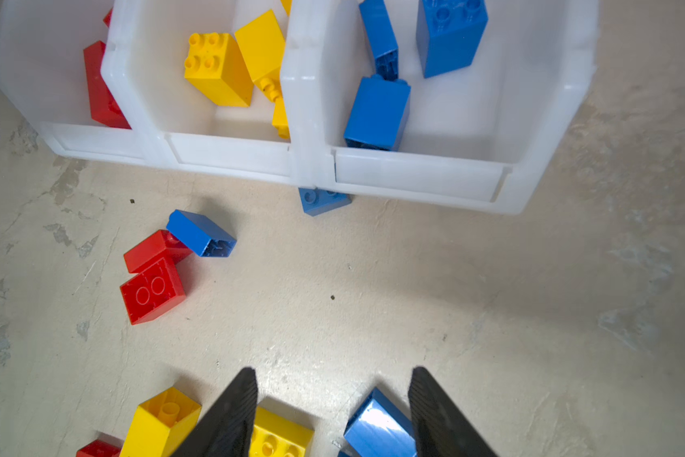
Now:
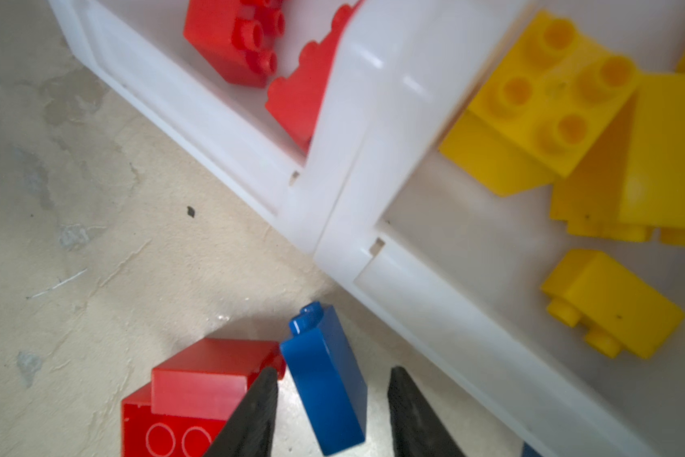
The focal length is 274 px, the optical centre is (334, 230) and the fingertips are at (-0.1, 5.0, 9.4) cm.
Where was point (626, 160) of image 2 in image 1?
[244, 59]
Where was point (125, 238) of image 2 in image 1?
[108, 233]
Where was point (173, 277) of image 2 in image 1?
[135, 236]
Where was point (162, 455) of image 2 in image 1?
[145, 302]
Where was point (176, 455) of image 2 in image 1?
[151, 297]
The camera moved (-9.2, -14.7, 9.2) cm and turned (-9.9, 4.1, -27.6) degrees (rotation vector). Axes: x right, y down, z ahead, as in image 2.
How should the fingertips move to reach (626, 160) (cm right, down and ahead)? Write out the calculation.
Same point in image 1: (244, 59)
Lens distortion: small
Corrected for the turn = (244, 59) rotated by (9.9, -4.1, 27.6) degrees = (325, -51)
Parallax in x = 325 - 626 = -301 px
Pixels from centre = 325 - 334 = -9 px
Depth = (focal length * move right - pixels from centre * move ahead) / parallax = (274 * (-9.2) - (-9) * 9.2) / (-301) = (-2520.8 - (-82.8)) / (-301) = -2438 / (-301) = 8.1 cm
Right of the camera = (x - centre x) * depth / focal length = (626 - 334) * 8.1 / 274 = 8.6 cm
Down from the camera = (y - centre y) * depth / focal length = (160 - 230) * 8.1 / 274 = -2.1 cm
From the fingertips = (right, down, depth) - fingertips = (8.6, -2.1, 8.1) - (-0.1, 5.0, 9.4) = (8.7, -7.1, -1.3) cm
Between the fingers? no
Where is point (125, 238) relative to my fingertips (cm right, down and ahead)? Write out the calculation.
Same point in image 1: (108, 233)
Lens distortion: small
Corrected for the turn = (108, 233) rotated by (9.9, -4.1, 27.6) degrees = (101, 62)
Parallax in y = 62 - 238 = -176 px
Pixels from centre = 62 - 230 = -168 px
Depth = (focal length * move down - pixels from centre * move ahead) / parallax = (274 * (-14.7) - (-168) * 9.2) / (-176) = (-4027.8 - (-1545.6)) / (-176) = -2482.2 / (-176) = 14.1 cm
Right of the camera = (x - centre x) * depth / focal length = (125 - 334) * 14.1 / 274 = -10.8 cm
Down from the camera = (y - centre y) * depth / focal length = (238 - 230) * 14.1 / 274 = 0.4 cm
From the fingertips = (right, down, depth) - fingertips = (-10.8, 0.4, 14.1) - (-0.1, 5.0, 9.4) = (-10.7, -4.6, 4.7) cm
Between the fingers? no
